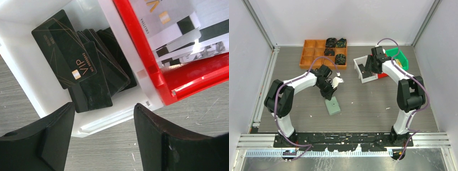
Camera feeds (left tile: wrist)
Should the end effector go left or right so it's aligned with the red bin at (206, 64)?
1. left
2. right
2
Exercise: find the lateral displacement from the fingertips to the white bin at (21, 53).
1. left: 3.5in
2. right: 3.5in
1
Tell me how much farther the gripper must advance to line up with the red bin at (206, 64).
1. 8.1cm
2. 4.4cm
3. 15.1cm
2
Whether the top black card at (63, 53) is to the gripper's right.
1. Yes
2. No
2
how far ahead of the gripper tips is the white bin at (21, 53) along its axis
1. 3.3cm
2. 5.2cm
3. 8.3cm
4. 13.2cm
2
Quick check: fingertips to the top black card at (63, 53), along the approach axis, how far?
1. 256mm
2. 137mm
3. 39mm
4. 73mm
4
